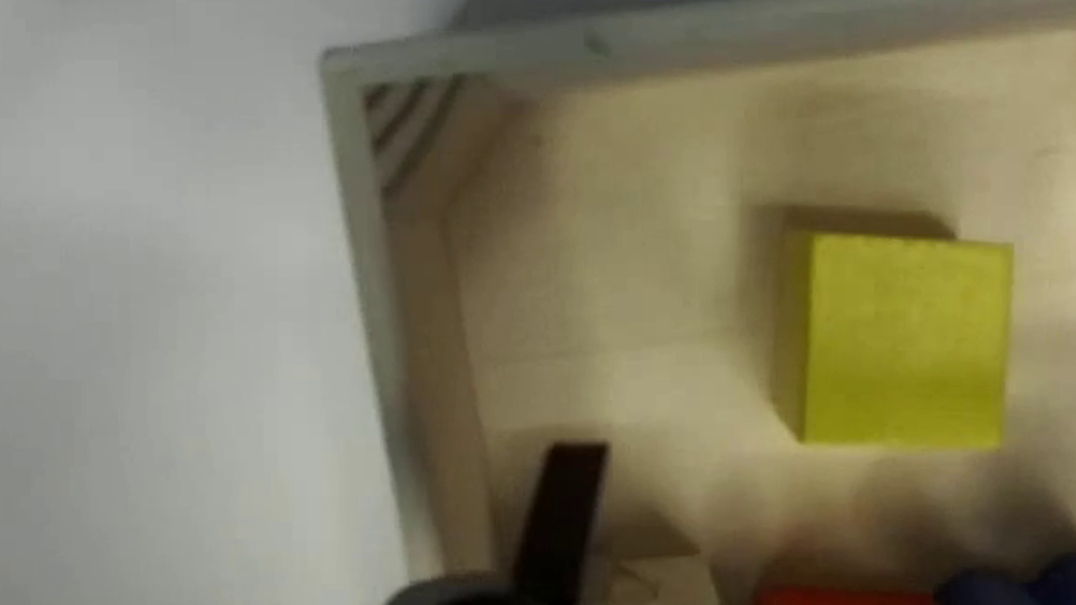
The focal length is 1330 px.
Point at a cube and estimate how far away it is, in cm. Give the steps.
Pixel: (907, 342)
Edges: (900, 447), (907, 236)
Size in the image = √((907 − 900)² + (447 − 236)²) = 211 px
True size ≈ 3.1 cm
Distance from the camera = focal length × true size / size in the image = 1330 × 3.1 / 211 = 19.5 cm
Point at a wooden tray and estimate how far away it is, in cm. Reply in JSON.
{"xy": [609, 282], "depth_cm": 21.7}
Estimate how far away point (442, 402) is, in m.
0.181
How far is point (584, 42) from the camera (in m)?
0.153
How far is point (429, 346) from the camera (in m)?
0.177
